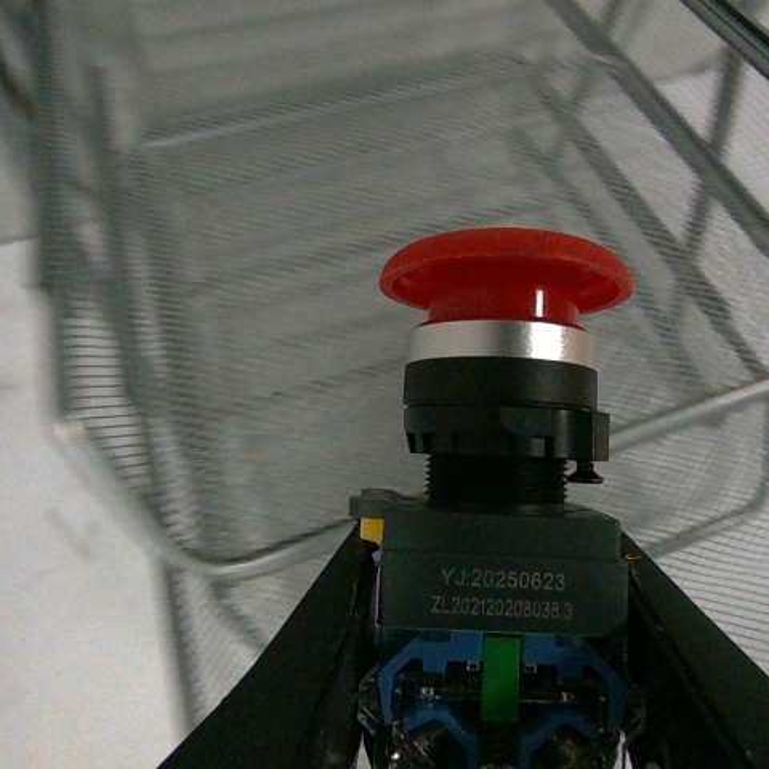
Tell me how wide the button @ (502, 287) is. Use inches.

0.5 in

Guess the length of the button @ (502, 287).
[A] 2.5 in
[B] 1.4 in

[B] 1.4 in

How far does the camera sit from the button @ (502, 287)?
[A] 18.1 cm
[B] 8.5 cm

[B] 8.5 cm

